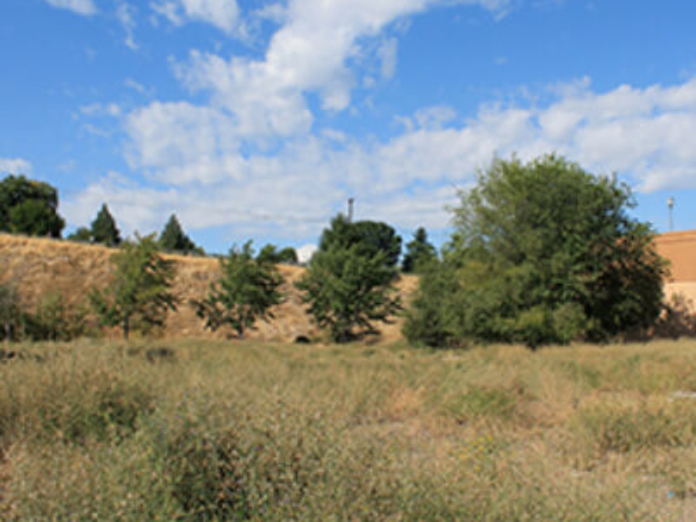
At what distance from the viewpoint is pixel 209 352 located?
78.5 ft

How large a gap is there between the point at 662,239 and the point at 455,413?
138ft

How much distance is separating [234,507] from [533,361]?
14.4 metres

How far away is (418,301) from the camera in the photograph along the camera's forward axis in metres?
38.7

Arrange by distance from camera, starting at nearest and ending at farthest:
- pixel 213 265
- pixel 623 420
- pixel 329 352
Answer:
pixel 623 420, pixel 329 352, pixel 213 265

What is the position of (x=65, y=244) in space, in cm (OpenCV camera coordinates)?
(-2418, -147, 5586)

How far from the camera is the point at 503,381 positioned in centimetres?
1043

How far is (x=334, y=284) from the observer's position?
44.1 m

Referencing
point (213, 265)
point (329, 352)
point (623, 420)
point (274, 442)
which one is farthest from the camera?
point (213, 265)

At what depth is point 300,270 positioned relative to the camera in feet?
218

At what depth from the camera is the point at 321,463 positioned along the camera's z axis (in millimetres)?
3786

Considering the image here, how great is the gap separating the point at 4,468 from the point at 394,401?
20.2 ft

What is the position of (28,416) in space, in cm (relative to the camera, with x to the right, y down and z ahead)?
(-326, 159, 678)

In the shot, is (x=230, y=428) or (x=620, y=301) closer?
(x=230, y=428)

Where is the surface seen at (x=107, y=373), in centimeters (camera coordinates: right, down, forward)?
(-283, 132, 772)

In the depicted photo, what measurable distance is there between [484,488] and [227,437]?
1736mm

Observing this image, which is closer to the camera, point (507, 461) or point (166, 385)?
point (507, 461)

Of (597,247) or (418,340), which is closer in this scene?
(597,247)

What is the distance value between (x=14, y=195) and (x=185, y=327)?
45.6m

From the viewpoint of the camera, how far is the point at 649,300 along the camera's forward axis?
3416cm

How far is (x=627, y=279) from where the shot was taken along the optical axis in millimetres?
33820

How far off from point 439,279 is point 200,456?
33.8 m

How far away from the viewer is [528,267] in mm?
30902
